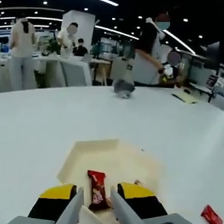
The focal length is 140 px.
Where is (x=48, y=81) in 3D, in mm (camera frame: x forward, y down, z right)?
(2767, -682, -1348)

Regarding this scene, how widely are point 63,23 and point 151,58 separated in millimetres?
5116

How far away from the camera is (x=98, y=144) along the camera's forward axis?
1.080ft

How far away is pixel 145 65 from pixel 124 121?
2.925 feet

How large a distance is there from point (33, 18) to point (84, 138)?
642.7cm

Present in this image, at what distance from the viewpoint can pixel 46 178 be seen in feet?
0.774

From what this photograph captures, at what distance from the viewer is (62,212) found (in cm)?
6.2

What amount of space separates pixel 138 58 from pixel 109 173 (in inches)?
47.03

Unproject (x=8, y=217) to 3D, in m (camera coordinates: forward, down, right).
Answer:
(0.132, 0.172, -0.161)

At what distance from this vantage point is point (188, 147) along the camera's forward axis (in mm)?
459

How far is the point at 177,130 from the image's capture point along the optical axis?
1.853ft

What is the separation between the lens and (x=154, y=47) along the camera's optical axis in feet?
3.848

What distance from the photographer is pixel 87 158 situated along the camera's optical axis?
11.88 inches

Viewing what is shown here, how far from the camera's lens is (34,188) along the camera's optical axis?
0.673 feet

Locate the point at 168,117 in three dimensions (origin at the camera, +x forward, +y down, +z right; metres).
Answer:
(0.687, 0.023, 0.290)

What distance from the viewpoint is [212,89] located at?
4.858 feet

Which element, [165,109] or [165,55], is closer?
[165,109]

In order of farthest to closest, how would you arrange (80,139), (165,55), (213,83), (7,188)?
(213,83), (165,55), (80,139), (7,188)

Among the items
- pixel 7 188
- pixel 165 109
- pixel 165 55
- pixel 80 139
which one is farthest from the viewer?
pixel 165 55

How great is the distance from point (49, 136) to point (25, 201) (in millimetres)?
206

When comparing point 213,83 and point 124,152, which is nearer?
point 124,152

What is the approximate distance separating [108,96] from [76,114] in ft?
0.944

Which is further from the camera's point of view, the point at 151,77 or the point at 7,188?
the point at 151,77
